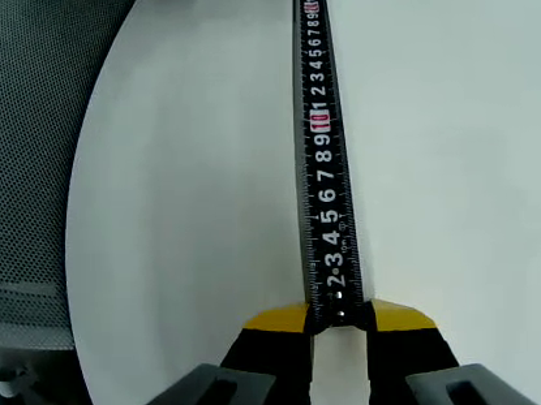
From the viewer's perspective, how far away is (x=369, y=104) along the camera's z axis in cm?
14.5

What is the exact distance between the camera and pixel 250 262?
143 millimetres

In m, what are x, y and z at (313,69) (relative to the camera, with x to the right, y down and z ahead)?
(0.022, -0.074, 0.140)

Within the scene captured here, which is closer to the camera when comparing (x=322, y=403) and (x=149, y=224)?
(x=322, y=403)

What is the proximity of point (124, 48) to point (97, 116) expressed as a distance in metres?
0.075

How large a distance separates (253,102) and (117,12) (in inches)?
10.72

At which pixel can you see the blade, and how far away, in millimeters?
[321, 128], 131 millimeters

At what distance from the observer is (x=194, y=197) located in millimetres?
158

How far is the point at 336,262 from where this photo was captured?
117 millimetres

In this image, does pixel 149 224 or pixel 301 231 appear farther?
pixel 149 224

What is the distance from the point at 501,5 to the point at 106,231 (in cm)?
38.1

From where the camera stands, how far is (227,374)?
0.064m

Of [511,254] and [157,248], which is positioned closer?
[511,254]

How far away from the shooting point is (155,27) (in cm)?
21.0

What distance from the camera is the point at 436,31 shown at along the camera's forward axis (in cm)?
14.5

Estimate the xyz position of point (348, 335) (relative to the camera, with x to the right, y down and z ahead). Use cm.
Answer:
(3.5, 6.7, 12.2)

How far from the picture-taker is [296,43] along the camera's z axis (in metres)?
0.155

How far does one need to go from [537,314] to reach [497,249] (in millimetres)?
56
